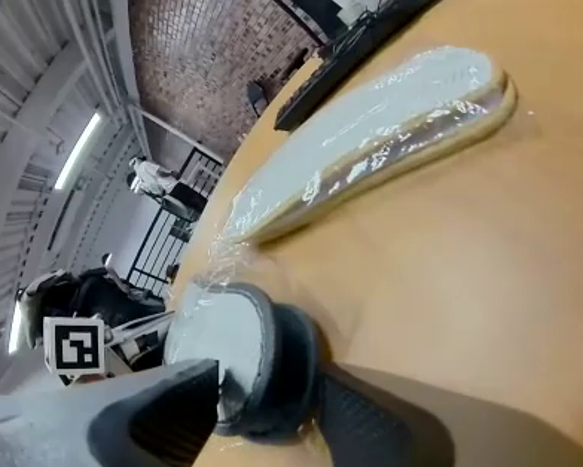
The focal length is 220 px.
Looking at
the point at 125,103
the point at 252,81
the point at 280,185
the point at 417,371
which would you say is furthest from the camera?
the point at 125,103

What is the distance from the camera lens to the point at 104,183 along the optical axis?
149.33 inches

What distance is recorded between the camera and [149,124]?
4.047 meters

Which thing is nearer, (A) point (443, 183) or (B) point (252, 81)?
(A) point (443, 183)

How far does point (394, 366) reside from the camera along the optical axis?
8.2 cm

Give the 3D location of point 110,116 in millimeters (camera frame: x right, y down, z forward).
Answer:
(-3345, -2315, 3257)

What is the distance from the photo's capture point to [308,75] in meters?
0.475

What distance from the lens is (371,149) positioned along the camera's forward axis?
0.131m

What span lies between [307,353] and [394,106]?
0.505 ft

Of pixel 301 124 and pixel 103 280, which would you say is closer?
pixel 301 124

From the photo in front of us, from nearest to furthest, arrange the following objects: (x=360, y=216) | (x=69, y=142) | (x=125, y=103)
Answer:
(x=360, y=216) < (x=69, y=142) < (x=125, y=103)

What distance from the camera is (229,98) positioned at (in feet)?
8.603

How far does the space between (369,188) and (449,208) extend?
2.22 inches

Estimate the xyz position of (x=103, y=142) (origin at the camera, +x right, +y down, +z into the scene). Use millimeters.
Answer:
(-3917, -2049, 3684)

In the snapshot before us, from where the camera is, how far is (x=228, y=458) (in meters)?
0.110

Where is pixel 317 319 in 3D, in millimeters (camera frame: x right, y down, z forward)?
(16, 51, 129)

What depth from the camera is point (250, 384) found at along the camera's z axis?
0.098 metres

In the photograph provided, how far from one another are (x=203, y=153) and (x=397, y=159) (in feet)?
16.335

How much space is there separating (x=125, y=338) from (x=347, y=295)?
11.19 inches

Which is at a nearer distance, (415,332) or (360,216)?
(415,332)

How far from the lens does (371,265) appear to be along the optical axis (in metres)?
0.120

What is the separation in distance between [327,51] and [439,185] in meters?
0.472

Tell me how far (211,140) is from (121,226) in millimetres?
2587
